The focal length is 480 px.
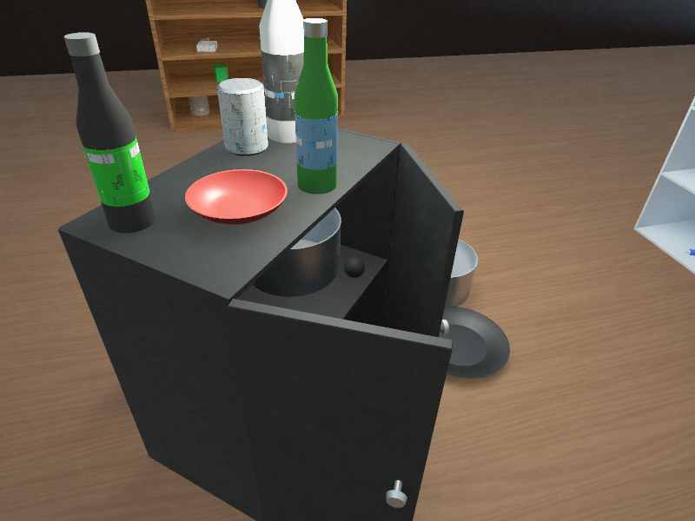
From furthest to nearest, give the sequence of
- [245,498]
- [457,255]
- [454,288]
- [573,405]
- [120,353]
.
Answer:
[457,255] > [454,288] > [573,405] > [245,498] > [120,353]

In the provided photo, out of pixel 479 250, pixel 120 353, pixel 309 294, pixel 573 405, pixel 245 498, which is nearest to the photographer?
pixel 120 353

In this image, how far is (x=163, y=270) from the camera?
1.848ft

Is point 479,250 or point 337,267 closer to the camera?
point 337,267

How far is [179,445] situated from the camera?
837mm

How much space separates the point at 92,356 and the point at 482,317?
976 mm

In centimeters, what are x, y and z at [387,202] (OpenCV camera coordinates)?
(7.9, -11.5, 95.5)

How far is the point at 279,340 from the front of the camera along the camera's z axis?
531 millimetres

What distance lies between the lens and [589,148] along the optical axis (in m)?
2.218

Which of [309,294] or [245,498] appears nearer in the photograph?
[245,498]

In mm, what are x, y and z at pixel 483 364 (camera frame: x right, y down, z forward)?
(326, 249, 1151)

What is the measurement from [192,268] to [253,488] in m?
0.422

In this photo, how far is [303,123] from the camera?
2.157 ft

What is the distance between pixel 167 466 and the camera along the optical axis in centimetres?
92.8

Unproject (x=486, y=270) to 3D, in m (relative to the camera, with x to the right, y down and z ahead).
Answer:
(0.423, 0.030, 1.458)

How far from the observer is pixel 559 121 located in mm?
2484

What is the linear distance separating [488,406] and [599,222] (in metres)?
0.972

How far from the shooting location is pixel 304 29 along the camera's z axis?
603 mm

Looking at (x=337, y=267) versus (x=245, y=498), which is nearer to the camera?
(x=245, y=498)

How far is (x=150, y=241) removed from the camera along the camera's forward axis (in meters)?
0.609

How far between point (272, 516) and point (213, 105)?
2.156 metres

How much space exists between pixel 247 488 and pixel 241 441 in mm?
141

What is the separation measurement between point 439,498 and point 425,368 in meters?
0.524
